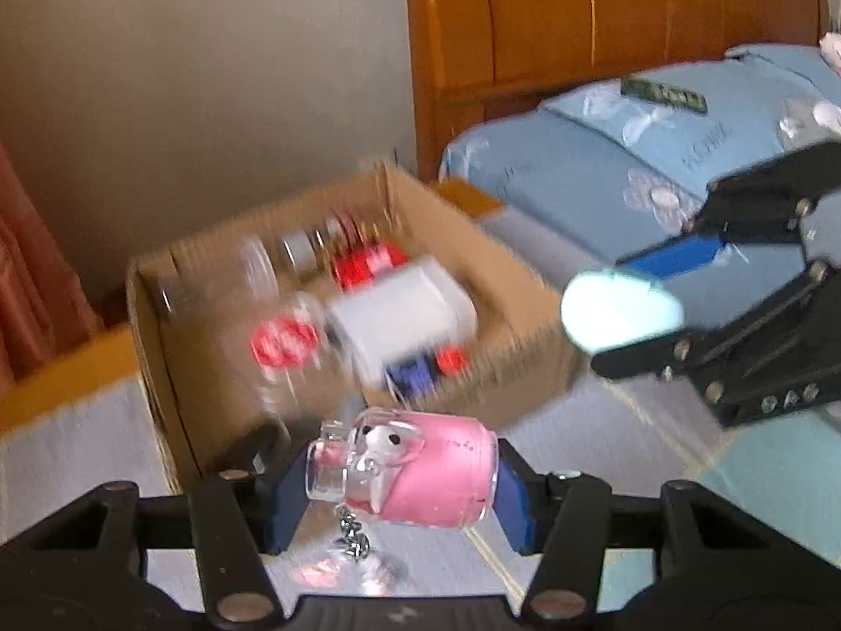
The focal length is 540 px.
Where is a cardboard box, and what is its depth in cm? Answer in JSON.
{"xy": [521, 361], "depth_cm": 29.9}
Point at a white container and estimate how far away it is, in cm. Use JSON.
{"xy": [414, 309], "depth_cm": 35.0}
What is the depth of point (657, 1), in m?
0.93
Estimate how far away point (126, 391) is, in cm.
38.5
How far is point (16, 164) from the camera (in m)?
0.70
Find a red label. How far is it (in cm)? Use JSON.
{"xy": [283, 342], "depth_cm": 33.6}
